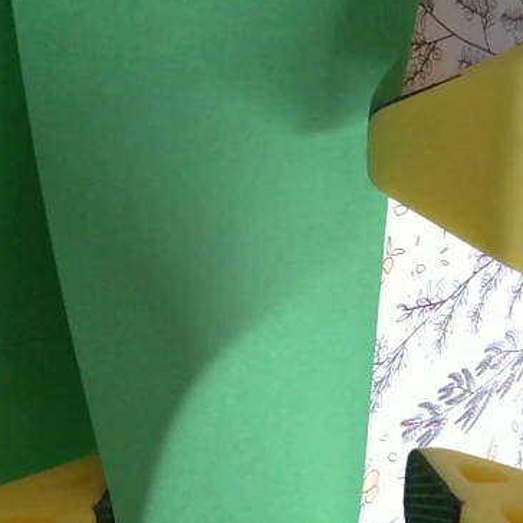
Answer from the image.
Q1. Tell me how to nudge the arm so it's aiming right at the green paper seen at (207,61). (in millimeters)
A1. left: 12 millimetres / up: 62 millimetres

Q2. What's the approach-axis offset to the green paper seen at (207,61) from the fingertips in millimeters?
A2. 33 millimetres

